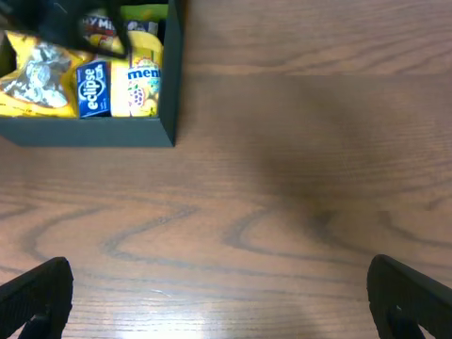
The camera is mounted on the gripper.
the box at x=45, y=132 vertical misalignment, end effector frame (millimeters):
36 down
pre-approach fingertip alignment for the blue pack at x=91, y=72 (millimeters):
146 to the left, 26 up
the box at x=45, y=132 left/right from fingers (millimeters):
196 to the left
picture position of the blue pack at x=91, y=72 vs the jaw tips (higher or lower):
higher
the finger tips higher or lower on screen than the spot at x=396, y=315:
higher
